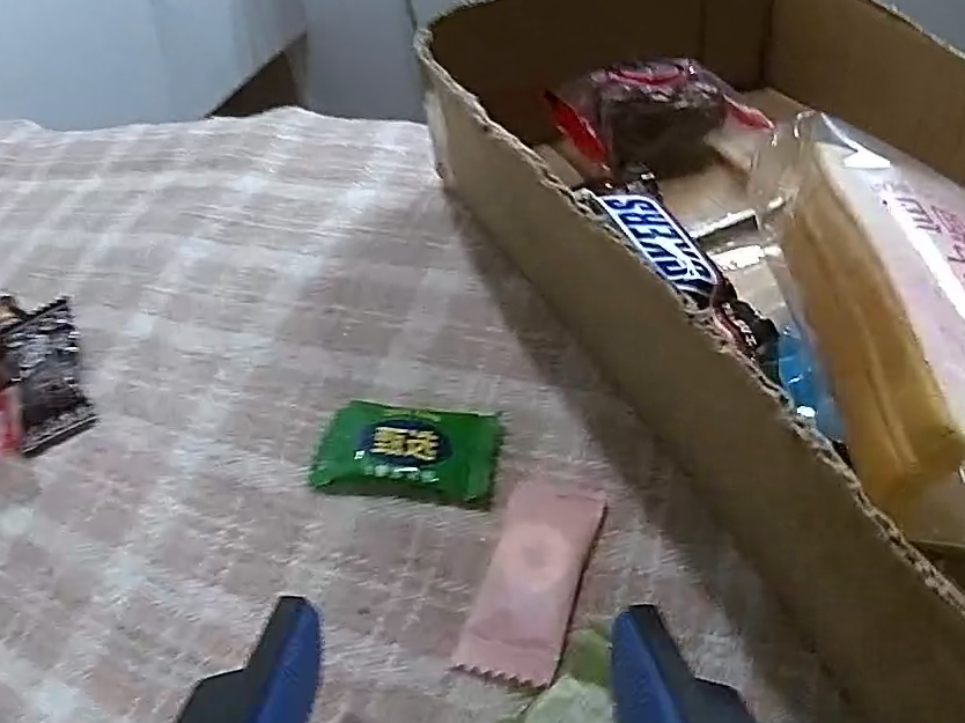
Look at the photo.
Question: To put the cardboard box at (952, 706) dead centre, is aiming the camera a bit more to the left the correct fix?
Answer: no

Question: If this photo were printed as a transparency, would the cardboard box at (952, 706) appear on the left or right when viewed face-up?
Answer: right

